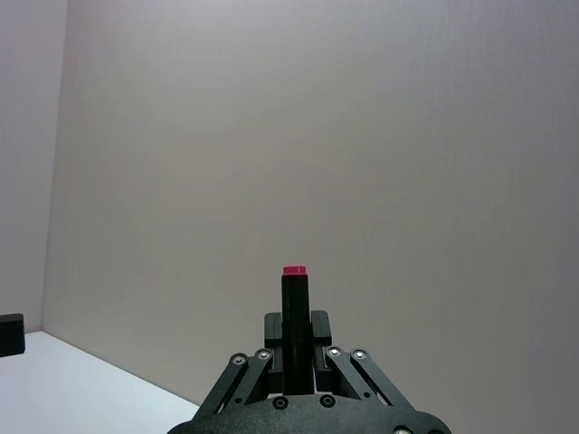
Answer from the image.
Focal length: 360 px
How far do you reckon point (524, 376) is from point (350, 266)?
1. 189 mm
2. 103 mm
1. 189 mm
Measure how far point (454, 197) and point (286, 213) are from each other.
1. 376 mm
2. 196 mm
2. 196 mm
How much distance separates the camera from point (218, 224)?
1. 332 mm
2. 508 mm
2. 508 mm
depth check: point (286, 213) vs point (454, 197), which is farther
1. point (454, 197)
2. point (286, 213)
2. point (286, 213)
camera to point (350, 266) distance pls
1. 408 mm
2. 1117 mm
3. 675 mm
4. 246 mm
1. 408 mm
